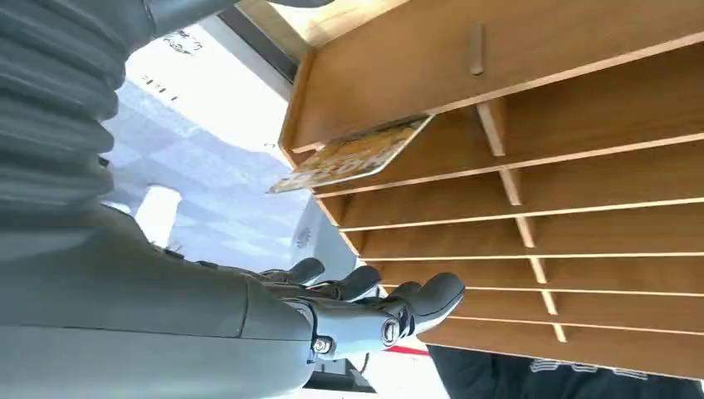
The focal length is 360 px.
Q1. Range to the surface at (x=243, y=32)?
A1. roughly 18.7 centimetres

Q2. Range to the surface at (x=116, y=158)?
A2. roughly 233.4 centimetres

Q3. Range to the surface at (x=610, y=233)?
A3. roughly 15.0 centimetres

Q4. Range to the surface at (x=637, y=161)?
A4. roughly 13.4 centimetres

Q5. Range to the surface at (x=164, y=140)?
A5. roughly 199.1 centimetres

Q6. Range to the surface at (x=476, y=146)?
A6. roughly 15.0 centimetres

